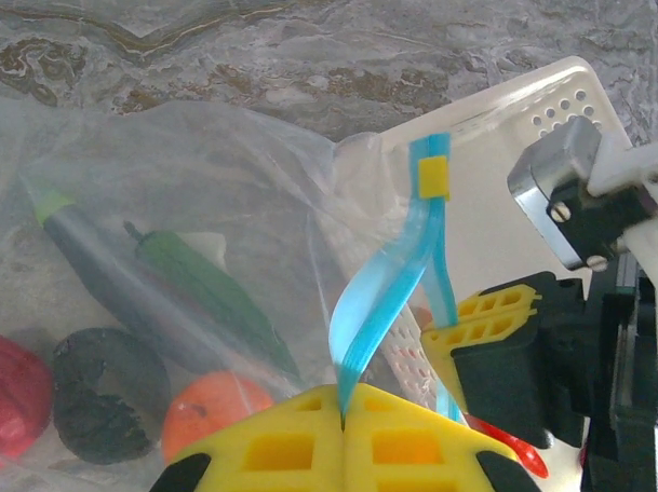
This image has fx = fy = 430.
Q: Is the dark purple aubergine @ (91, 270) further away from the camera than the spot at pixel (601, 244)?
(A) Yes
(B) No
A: A
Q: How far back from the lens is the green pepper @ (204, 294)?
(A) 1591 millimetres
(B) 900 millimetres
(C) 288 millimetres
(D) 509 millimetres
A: C
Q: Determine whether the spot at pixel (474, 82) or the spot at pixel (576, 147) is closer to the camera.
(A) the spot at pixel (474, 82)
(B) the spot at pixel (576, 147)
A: B
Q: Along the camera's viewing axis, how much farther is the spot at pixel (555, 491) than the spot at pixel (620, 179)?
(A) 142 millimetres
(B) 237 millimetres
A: B
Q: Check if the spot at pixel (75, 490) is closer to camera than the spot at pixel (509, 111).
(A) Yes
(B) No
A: A
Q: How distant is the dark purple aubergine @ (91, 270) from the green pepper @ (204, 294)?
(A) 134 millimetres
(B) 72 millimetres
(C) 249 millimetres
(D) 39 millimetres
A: B
